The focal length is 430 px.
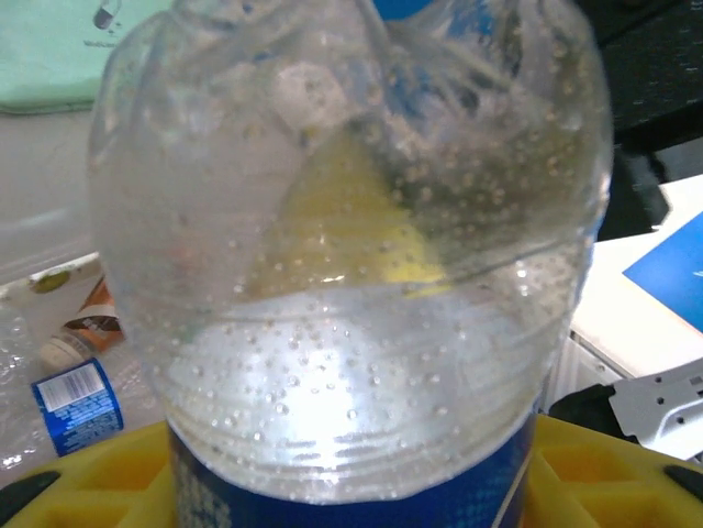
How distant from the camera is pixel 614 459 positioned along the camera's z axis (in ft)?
0.221

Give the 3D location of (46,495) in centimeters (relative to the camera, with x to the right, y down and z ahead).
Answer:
(-4.2, 3.2, 5.9)

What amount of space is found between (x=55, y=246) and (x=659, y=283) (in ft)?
2.391

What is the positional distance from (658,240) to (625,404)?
0.325m

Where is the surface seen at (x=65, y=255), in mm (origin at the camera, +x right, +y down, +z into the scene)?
(-242, -6, 360)

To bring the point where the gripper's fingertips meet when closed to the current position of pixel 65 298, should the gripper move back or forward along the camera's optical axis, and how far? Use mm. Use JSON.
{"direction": "forward", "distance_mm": 270}

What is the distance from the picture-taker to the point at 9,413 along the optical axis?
27.3 cm

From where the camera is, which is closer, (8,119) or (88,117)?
(8,119)

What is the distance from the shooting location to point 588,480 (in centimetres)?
7.1

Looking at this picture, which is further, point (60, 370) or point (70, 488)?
point (60, 370)

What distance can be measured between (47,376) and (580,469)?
33.6cm

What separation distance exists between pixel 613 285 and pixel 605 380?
146 millimetres

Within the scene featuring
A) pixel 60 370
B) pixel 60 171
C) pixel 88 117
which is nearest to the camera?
pixel 60 370

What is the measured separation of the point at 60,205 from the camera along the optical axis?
0.440 m

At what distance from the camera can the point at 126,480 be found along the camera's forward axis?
0.073 meters

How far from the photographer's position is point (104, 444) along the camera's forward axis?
72 mm

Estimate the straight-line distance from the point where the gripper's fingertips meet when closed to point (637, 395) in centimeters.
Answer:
35.8

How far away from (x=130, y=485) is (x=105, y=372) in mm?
284

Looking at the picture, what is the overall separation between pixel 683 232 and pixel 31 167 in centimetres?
78.1

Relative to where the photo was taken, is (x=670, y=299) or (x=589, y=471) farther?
(x=670, y=299)

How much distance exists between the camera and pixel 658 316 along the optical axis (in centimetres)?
62.8

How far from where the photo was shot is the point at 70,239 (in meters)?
0.374

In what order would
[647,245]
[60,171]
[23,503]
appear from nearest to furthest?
[23,503] < [60,171] < [647,245]

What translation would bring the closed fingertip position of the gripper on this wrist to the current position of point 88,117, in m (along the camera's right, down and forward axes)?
(-0.333, -0.219, 0.445)

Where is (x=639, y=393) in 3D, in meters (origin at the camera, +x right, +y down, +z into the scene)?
(0.238, 0.107, 0.353)

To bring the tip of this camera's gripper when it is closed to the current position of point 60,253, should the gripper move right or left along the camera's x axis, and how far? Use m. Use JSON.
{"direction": "left", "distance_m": 0.246}

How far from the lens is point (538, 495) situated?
0.062 metres
